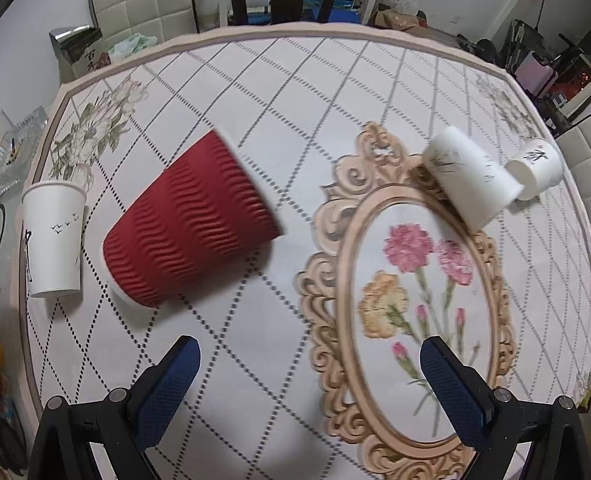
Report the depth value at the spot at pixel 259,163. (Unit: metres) 0.224
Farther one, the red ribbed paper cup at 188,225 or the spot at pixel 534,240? spot at pixel 534,240
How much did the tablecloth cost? Can't tell from the photo
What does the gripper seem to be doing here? Possibly collecting or stacking cups
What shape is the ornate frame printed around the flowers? Oval
